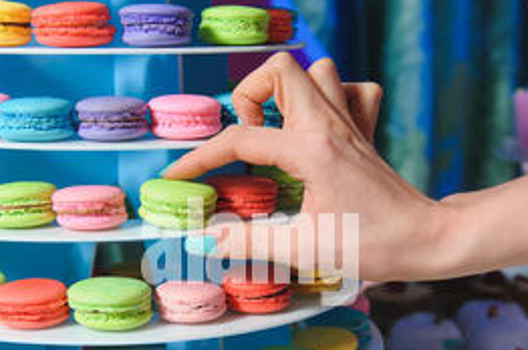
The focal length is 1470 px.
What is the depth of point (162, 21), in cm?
85.2
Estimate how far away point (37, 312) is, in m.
0.86
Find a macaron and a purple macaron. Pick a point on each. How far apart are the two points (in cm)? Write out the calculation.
Macaron: pixel (111, 304), depth ≈ 83.8 cm
Purple macaron: pixel (111, 119), depth ≈ 85.2 cm
Offset across the image ≈ 10.7 cm
Depth offset = 85.2 - 83.8 = 1.4 cm
Straight-line distance = sqrt(offset across the image^2 + depth offset^2) = sqrt(10.7^2 + 1.4^2) = 10.8 cm
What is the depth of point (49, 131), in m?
0.86
